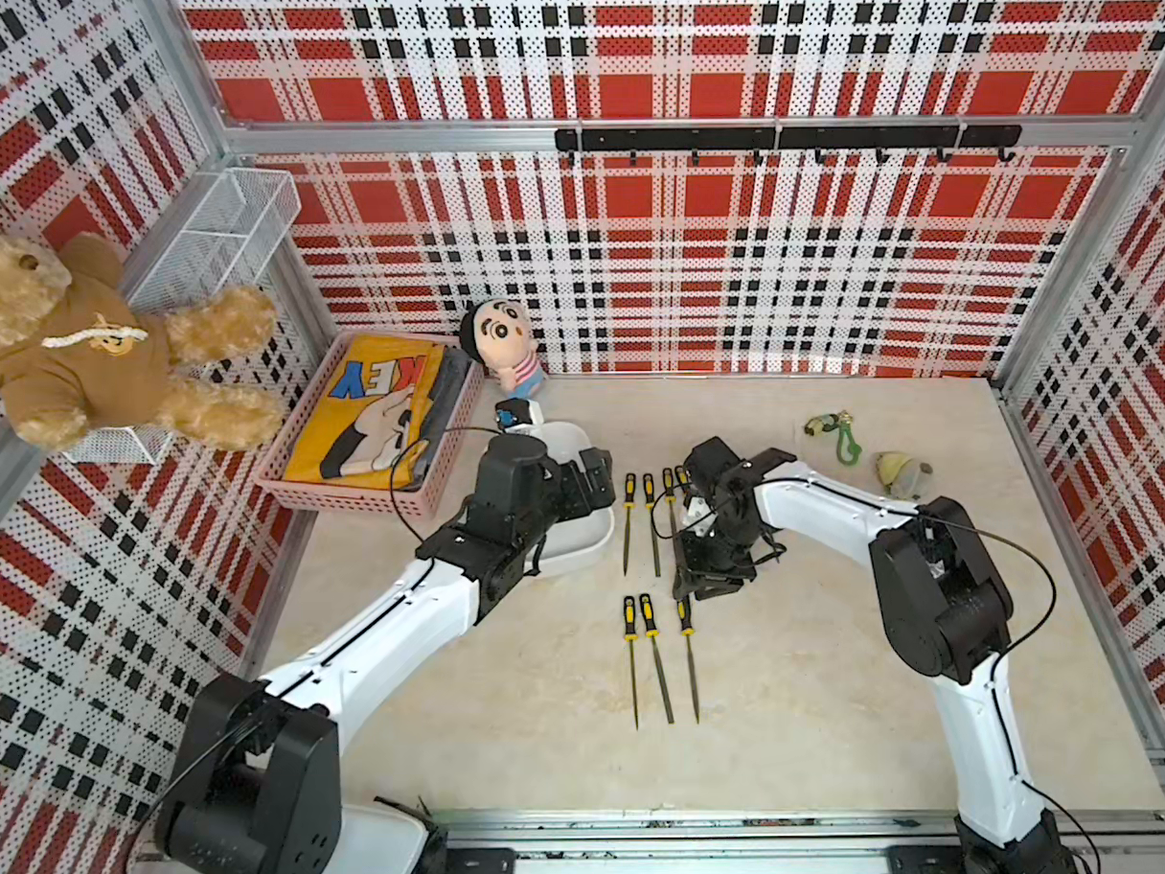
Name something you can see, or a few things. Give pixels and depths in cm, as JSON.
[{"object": "yellow printed cloth bag", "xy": [372, 415], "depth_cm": 109.1}, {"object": "brown teddy bear", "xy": [70, 353], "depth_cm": 56.0}, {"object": "cartoon boy doll", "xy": [494, 333], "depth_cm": 110.4}, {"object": "pink perforated basket", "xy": [361, 422], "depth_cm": 108.6}]
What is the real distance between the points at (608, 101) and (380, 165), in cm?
32.7
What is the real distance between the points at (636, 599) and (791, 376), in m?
0.537
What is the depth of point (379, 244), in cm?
107.5
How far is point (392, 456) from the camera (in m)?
1.013
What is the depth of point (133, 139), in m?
0.778
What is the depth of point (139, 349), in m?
0.606
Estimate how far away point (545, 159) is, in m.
0.966
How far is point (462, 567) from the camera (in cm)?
60.0
